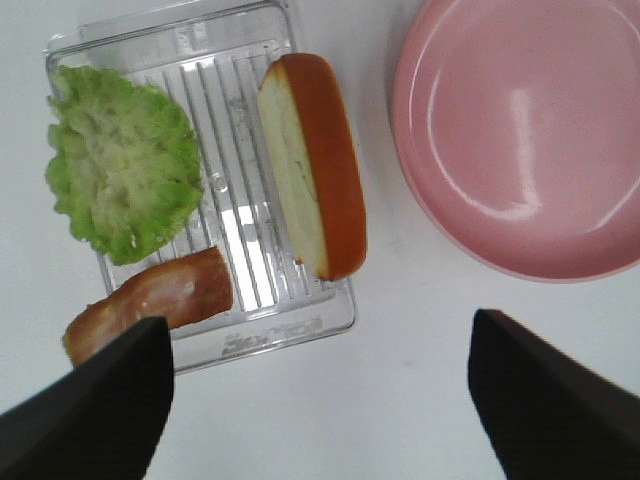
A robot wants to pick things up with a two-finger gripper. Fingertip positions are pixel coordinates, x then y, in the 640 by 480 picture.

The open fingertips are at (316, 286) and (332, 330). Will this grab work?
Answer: No

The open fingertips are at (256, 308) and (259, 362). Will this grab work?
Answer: Yes

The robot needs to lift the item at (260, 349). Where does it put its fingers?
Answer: [[250, 314], [260, 356]]

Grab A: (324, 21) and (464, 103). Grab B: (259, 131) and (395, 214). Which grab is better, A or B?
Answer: B

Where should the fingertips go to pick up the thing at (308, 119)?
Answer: [[281, 176], [377, 159]]

